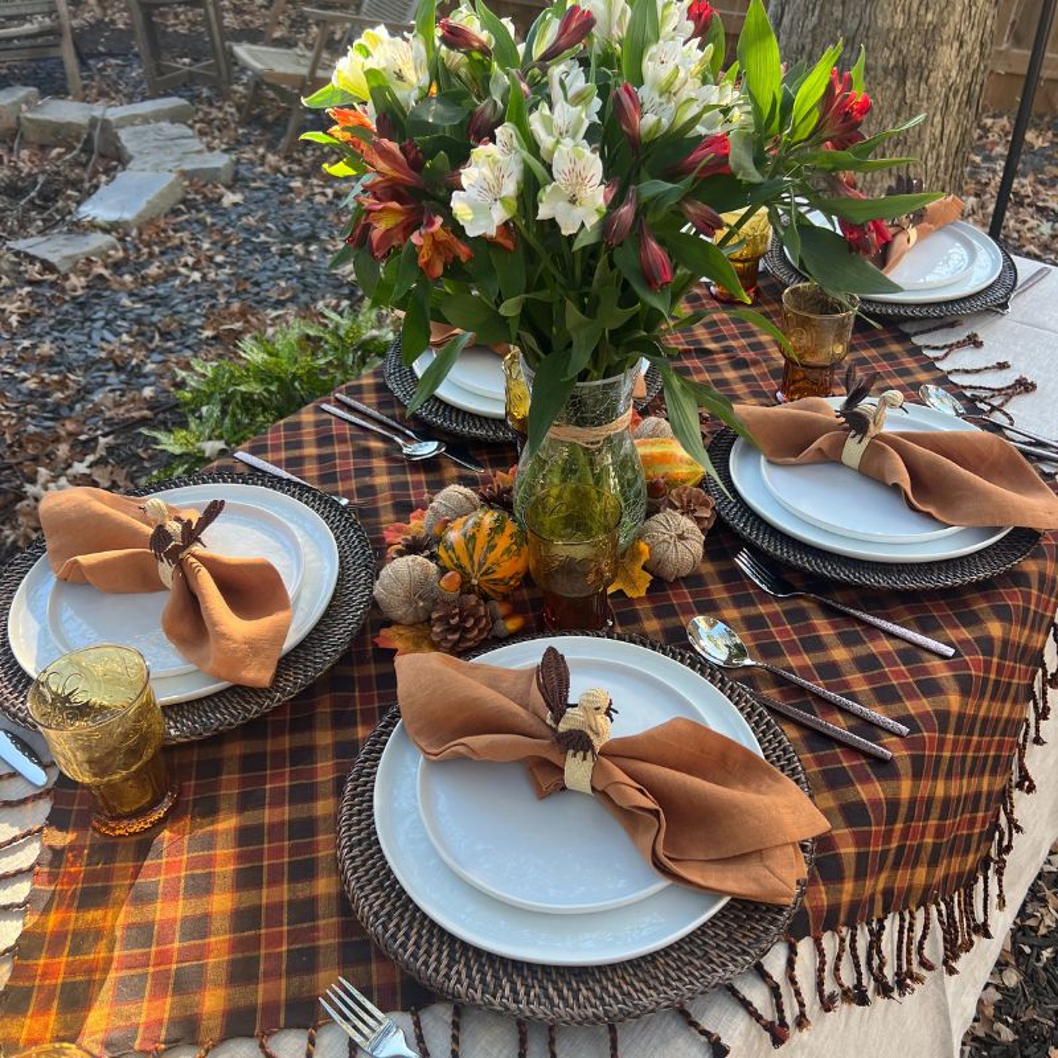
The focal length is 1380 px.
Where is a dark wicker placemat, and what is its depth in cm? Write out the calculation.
Pixel: (548, 981)
Edge pixels: (357, 914), (798, 906)
Size in pixels = √((798 − 357)² + (914 − 906)²) = 441 px
Real size ≈ 27.5 cm
Depth = focal length × real size / size in pixels = 1380 × 27.5 / 441 = 86.1 cm
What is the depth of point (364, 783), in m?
0.962
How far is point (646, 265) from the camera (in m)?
0.893
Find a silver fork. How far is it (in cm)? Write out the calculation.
Pixel: (788, 593)
Edge pixels: (735, 561), (952, 656)
Size in pixels = √((952 − 735)² + (656 − 561)²) = 237 px
Real size ≈ 20.1 cm
Depth = focal length × real size / size in pixels = 1380 × 20.1 / 237 = 117.0 cm
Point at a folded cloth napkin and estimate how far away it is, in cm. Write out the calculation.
Pixel: (630, 776)
Edge pixels: (400, 677), (800, 852)
Size in pixels = √((800 − 400)² + (852 − 677)²) = 437 px
Real size ≈ 29.3 cm
Depth = focal length × real size / size in pixels = 1380 × 29.3 / 437 = 92.5 cm
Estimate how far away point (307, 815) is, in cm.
99.3
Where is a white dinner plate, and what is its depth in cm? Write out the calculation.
Pixel: (544, 925)
Edge pixels: (456, 935), (689, 671)
Size in pixels = √((689 − 456)² + (935 − 671)²) = 352 px
Real size ≈ 23.0 cm
Depth = focal length × real size / size in pixels = 1380 × 23.0 / 352 = 90.2 cm
